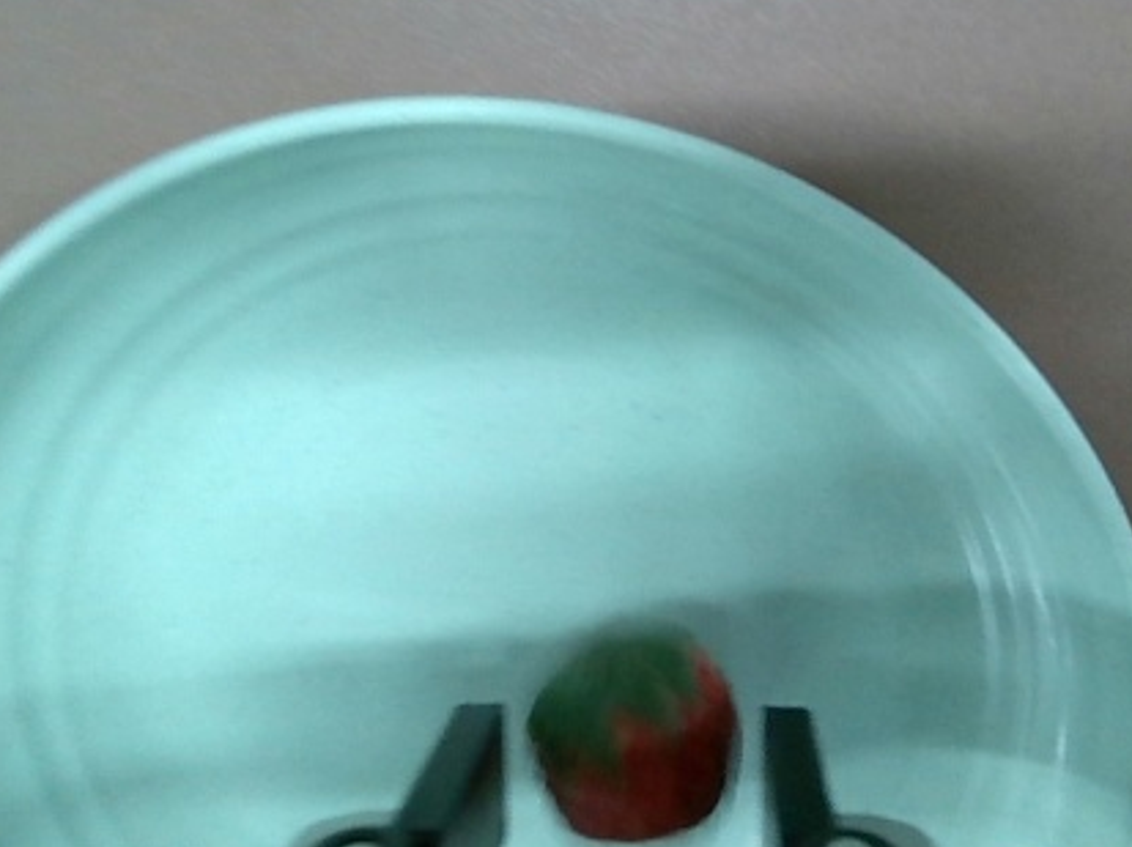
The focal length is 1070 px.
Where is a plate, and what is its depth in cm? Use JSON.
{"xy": [360, 330], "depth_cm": 15.9}
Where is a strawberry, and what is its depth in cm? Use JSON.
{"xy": [634, 735], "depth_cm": 15.6}
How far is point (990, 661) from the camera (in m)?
0.168
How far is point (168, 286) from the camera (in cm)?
14.7
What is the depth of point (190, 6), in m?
0.155
